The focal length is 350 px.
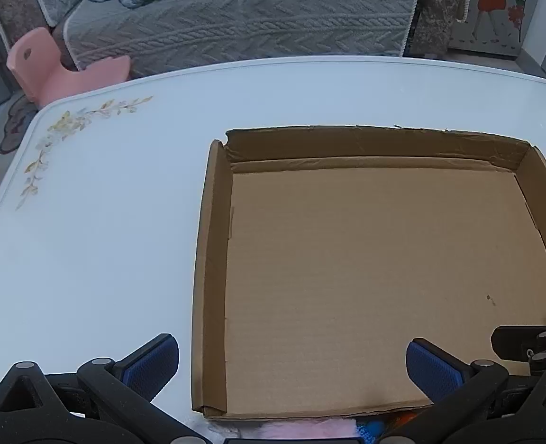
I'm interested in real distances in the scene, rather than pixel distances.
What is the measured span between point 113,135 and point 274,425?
351 mm

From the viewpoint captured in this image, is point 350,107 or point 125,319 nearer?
point 125,319

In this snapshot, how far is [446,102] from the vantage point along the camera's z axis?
1.358 ft

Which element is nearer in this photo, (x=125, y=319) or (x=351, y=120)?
(x=125, y=319)

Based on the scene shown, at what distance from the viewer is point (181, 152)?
0.36 m

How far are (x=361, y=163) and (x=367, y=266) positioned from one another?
0.379 feet

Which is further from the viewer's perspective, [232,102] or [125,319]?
[232,102]

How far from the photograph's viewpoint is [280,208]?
1.053ft

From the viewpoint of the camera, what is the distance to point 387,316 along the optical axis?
0.26 metres

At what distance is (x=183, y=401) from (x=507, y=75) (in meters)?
0.66

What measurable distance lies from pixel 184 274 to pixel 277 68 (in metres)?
0.31

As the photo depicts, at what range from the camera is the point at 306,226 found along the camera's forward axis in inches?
12.16

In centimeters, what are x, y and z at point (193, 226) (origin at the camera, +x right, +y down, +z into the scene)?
(-7.1, 0.3, 30.9)

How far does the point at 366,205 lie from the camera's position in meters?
0.32

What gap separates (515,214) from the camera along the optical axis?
31.1cm

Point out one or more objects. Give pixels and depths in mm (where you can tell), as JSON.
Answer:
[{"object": "box", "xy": [391, 280], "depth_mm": 277}, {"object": "sofa", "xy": [239, 10]}]

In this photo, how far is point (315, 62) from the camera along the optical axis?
0.45 m

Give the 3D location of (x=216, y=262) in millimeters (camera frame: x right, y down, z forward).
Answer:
(-45, 31, 272)
